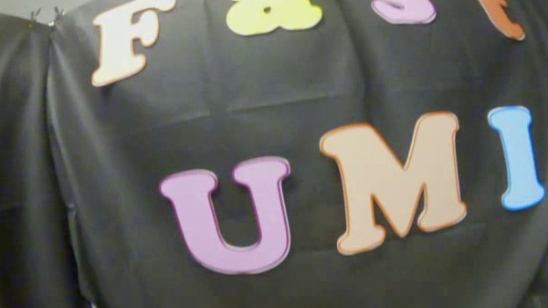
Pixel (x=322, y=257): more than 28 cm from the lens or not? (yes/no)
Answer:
Yes
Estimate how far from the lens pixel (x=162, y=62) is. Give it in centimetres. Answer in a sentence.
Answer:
The photo places pixel (x=162, y=62) at a depth of 72.6 cm.
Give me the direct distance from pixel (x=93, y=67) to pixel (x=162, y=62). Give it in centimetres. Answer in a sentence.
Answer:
Between pixel (x=93, y=67) and pixel (x=162, y=62), the distance is 24.1 cm.
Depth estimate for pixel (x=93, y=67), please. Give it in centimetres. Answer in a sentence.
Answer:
Pixel (x=93, y=67) is at a depth of 74.9 cm.
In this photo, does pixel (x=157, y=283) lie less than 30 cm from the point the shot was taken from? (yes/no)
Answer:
No
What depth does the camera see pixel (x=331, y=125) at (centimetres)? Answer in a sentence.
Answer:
In camera coordinates, pixel (x=331, y=125) has a depth of 66.9 cm.
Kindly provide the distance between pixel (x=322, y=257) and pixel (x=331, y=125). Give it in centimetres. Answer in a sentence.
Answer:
In the real scene, pixel (x=322, y=257) and pixel (x=331, y=125) are separated by 34.9 cm, point to point.
